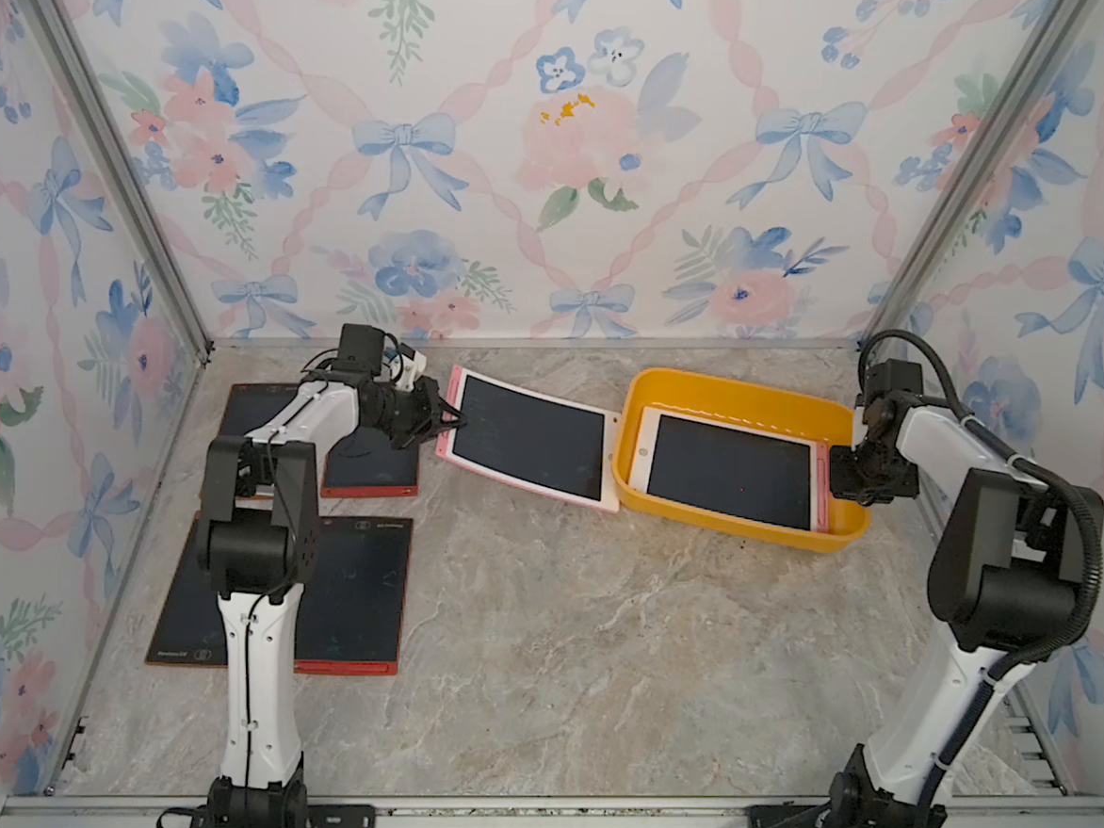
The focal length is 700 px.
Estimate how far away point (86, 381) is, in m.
0.952
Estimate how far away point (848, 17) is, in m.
0.858
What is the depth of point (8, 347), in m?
0.772
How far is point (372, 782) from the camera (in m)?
0.797
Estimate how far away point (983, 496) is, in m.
0.546
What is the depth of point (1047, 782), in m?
0.820
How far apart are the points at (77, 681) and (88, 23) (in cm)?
82.7
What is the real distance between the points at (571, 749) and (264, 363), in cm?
78.2
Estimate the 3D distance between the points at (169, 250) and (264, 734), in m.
0.776
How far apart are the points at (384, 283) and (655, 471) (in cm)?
53.8
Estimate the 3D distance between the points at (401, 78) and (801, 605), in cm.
86.9
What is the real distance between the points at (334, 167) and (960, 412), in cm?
84.2
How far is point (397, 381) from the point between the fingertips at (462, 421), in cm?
13.1
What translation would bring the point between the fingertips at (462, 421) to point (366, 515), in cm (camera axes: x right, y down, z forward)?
-13.8, 13.6, -2.0
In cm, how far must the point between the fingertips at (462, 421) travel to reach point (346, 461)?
19.5
